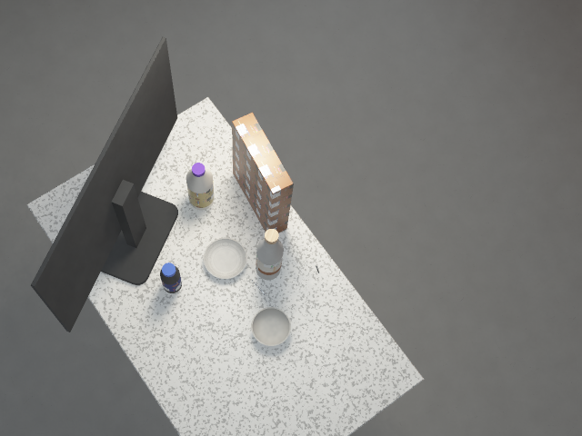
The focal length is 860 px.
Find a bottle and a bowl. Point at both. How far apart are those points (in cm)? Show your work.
Bottle: pixel (200, 187), depth ≈ 198.1 cm
Bowl: pixel (225, 258), depth ≈ 205.7 cm
Offset in the image plane ≈ 17.4 cm
Depth offset = 205.7 − 198.1 = 7.6 cm
Distance = √(offset in the image plane² + depth offset²) = √(17.4² + 7.6²) = 19.0 cm
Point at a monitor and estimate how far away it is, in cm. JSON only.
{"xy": [115, 203], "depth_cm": 179.9}
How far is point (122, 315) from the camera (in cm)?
199.8
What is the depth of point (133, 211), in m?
1.89
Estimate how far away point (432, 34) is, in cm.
315.4
